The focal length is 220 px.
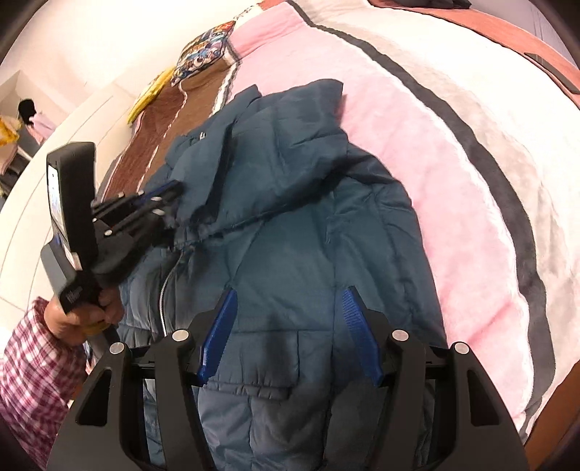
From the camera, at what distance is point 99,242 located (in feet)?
0.392

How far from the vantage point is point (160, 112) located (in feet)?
2.934

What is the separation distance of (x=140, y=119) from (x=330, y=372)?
1.379m

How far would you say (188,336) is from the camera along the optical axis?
70mm

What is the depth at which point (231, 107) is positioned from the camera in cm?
38.6

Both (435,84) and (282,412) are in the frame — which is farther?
(435,84)

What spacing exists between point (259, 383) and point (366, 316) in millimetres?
122

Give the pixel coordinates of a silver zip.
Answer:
(161,303)

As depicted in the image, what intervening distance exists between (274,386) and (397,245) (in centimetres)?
14.2

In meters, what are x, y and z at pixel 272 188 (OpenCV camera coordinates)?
(-0.016, -0.046, 0.207)

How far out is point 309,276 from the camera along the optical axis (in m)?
0.170

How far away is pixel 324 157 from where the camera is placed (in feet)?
0.651

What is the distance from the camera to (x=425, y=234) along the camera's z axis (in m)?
0.172

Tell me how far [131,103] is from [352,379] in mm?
1816

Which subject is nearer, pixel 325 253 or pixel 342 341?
pixel 342 341

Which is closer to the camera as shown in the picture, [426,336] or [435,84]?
[426,336]

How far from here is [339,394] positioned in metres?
0.128

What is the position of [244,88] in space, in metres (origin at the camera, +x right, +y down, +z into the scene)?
(-0.127, -0.421, 0.521)

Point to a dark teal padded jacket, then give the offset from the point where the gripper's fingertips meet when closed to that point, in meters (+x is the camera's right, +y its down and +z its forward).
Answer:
(290, 224), offset (0.000, -0.048, 0.071)

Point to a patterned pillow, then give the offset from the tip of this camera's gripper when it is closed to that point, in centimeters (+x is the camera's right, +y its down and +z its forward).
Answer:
(204, 54), offset (-42.1, -94.7, 64.3)
